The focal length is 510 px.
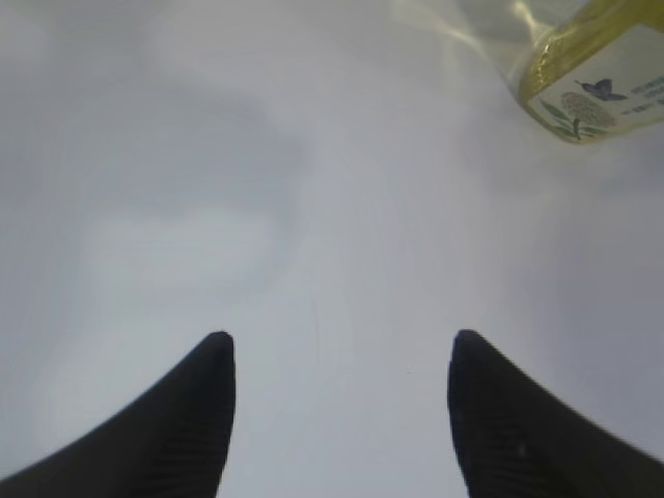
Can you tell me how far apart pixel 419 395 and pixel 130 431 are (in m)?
0.25

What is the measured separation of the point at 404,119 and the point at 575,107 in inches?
3.55

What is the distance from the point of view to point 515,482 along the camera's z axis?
8.3cm

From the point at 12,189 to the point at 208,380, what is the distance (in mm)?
263

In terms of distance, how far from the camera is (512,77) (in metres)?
0.30

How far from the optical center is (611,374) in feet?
0.99

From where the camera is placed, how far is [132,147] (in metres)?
0.30

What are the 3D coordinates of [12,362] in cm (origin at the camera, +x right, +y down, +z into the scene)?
(-18.6, 7.6, 30.0)

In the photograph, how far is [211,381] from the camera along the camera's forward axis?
99 millimetres

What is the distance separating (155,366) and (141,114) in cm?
14.7

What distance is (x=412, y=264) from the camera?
30.1 cm

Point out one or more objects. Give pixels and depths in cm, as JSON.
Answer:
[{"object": "bottle", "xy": [598, 82], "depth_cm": 22.6}]

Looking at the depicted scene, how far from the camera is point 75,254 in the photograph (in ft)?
0.98

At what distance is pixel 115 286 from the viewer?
0.985 feet

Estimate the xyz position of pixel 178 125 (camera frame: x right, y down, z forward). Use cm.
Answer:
(-8.9, -6.3, 29.9)
